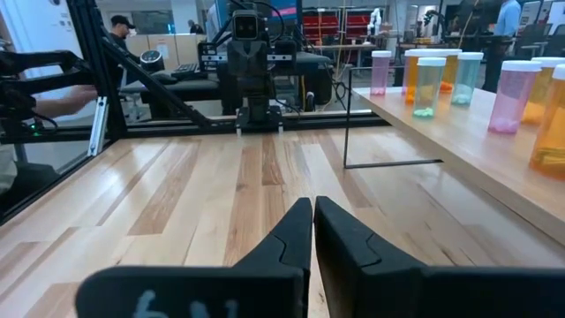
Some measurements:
Which is closest to the gripper fingers — the orange bottle at (548, 155) or the white cap at (510, 65)?
(A) the white cap
(B) the orange bottle
Answer: (B) the orange bottle
